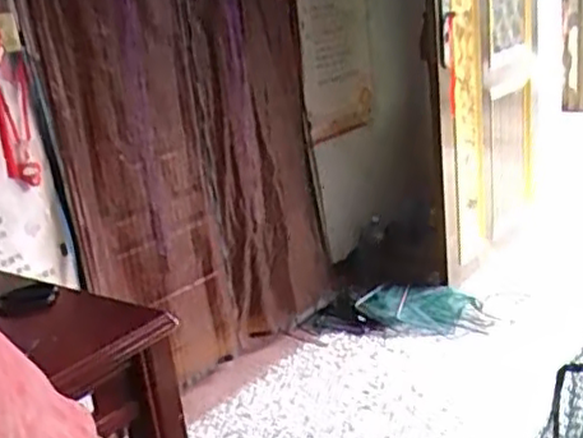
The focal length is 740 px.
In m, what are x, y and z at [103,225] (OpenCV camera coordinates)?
(-0.491, 0.017, 1.956)

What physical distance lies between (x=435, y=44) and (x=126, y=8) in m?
0.94

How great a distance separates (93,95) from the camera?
6.167 feet

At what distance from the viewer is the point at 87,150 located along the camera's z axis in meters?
1.86

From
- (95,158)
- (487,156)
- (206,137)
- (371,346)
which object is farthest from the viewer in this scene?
(487,156)

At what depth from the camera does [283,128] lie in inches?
90.74

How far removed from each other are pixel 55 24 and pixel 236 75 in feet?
1.85

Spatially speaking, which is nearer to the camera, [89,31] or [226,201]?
[89,31]

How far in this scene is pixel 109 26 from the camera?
1.84 metres

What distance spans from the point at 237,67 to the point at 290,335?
3.033ft

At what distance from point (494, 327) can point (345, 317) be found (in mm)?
505

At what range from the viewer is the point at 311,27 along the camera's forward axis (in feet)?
7.24

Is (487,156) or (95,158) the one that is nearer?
(95,158)

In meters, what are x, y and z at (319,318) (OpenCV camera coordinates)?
(0.097, 0.344, 2.560)

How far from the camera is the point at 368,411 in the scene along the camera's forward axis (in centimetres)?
206.6

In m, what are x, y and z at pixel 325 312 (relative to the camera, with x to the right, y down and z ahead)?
(0.120, 0.324, 2.577)

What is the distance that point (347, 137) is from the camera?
2.40 metres

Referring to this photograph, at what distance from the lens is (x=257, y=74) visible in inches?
85.57

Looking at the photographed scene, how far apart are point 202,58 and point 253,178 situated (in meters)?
0.40

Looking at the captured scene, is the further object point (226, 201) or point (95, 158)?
point (226, 201)

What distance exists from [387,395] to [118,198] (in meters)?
0.94

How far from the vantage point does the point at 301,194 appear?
241.2 cm

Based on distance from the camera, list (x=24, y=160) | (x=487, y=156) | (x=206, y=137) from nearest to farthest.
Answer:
(x=24, y=160) < (x=206, y=137) < (x=487, y=156)
